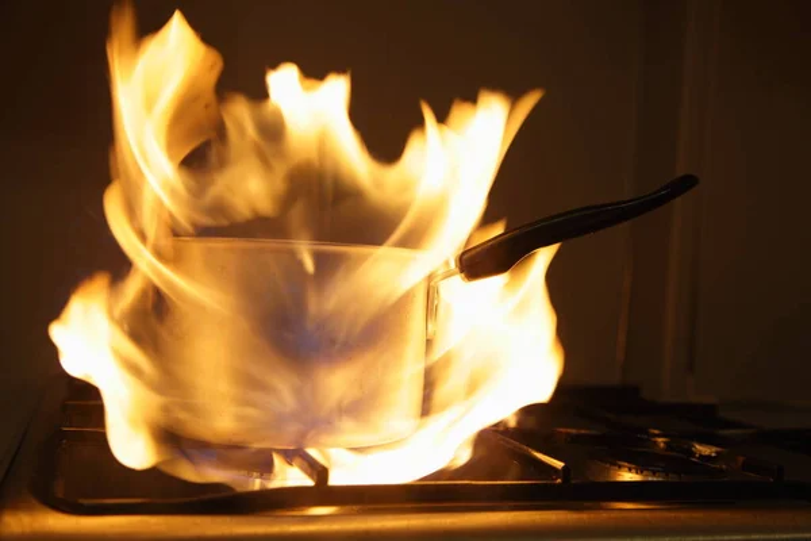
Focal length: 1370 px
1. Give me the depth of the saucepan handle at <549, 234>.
Approx. 33.9 in
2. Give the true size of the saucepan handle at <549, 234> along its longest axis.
Approx. 7.1 in
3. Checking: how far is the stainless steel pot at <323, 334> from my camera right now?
Approx. 32.9 in
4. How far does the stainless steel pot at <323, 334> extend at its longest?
Approx. 13.8 in
